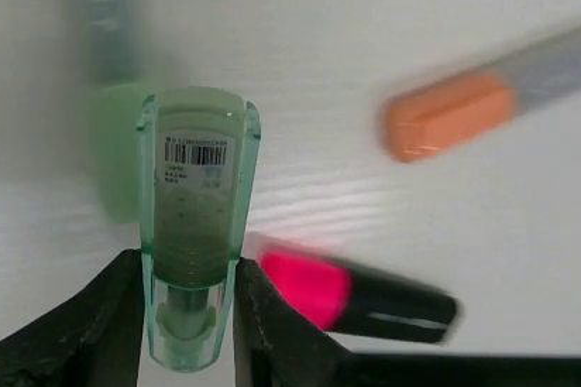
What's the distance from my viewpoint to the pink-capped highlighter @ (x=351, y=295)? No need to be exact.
About 21 cm
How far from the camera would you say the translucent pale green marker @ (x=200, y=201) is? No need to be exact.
About 13 cm
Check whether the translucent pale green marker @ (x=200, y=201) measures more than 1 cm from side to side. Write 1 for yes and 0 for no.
1
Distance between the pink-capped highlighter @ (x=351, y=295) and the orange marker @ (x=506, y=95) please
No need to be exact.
About 9 cm
